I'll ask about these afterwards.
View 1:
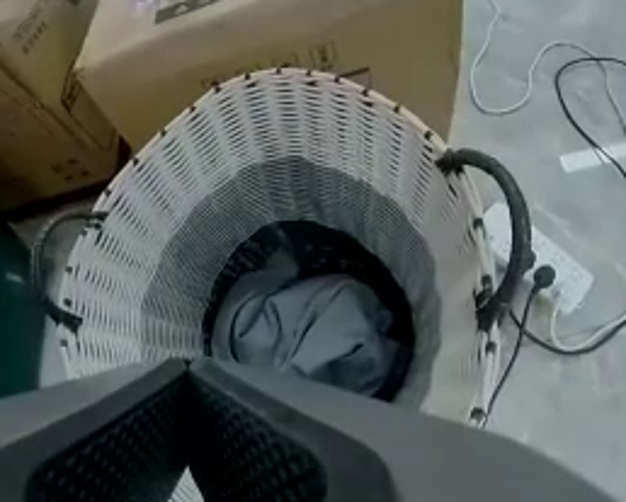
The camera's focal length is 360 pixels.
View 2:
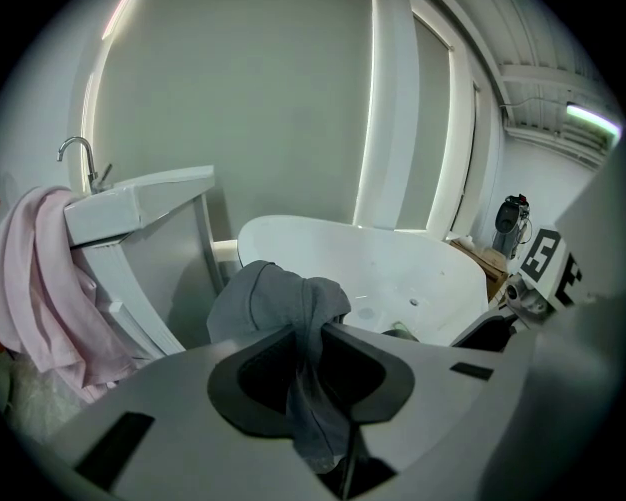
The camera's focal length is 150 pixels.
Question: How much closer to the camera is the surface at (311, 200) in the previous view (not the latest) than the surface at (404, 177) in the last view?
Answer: 0.224 metres

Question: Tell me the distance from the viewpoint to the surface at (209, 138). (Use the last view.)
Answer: Around 0.479 metres

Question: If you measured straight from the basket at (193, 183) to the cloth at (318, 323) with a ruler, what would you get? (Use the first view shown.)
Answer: Around 0.245 metres

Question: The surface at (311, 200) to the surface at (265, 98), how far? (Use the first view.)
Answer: Around 0.182 metres

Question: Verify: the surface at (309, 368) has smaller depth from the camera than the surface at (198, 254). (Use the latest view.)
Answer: Yes

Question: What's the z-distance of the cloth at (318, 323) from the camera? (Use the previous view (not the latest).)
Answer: Around 0.491 metres

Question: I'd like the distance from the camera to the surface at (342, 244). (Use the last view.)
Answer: Around 0.745 metres

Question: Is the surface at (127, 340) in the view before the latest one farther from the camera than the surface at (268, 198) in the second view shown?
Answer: No

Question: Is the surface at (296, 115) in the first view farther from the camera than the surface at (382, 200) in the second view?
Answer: No

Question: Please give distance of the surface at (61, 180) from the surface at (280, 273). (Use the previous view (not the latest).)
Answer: Around 0.623 metres

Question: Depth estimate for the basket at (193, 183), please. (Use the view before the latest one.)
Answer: Around 0.444 metres

